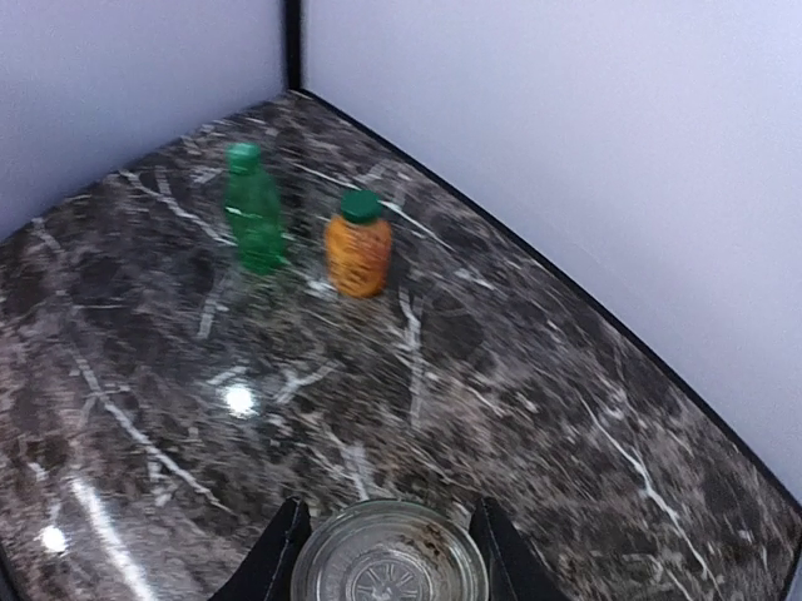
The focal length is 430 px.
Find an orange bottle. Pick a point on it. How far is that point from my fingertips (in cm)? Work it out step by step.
Where the fingertips would meet: at (390, 519), depth ≈ 9.4 cm
Orange bottle: at (357, 232), depth ≈ 40.1 cm
Forward = object depth - fingertip depth = 40.1 - 9.4 = 30.7 cm
Right of the fingertips ≈ -3.0 cm
Down from the fingertips ≈ -11.7 cm
Distance = √(forward² + right² + down²) = √(30.7² + (-3.0)² + (-11.7)²) = 33.0 cm
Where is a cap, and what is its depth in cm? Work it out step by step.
Location: (360, 207)
Edges: (341, 207), (381, 207)
Apparent span = 381 - 341 = 40 px
Physical span ≈ 3.7 cm
Distance = focal length · physical span / apparent span = 430 · 3.7 / 40 = 39.8 cm
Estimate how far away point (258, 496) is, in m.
0.34
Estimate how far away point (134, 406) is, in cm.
37.2
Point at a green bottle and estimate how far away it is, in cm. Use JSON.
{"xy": [252, 193], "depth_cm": 38.7}
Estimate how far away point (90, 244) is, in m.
0.48
